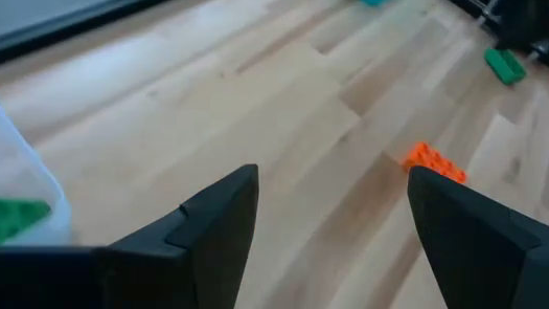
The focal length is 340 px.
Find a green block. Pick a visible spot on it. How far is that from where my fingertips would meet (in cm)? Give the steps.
Where the fingertips would meet: at (340, 182), depth ≈ 11.0 cm
Green block: at (505, 64), depth ≈ 51.9 cm
Forward = object depth − fingertip depth = 51.9 − 11.0 = 40.9 cm
Right of the fingertips ≈ 29.4 cm
Down from the fingertips ≈ -11.0 cm
Total distance = √(forward² + right² + down²) = √(40.9² + 29.4² + (-11.0)²) = 51.6 cm
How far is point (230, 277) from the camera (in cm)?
8.0
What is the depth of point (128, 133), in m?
0.31
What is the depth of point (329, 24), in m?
0.49
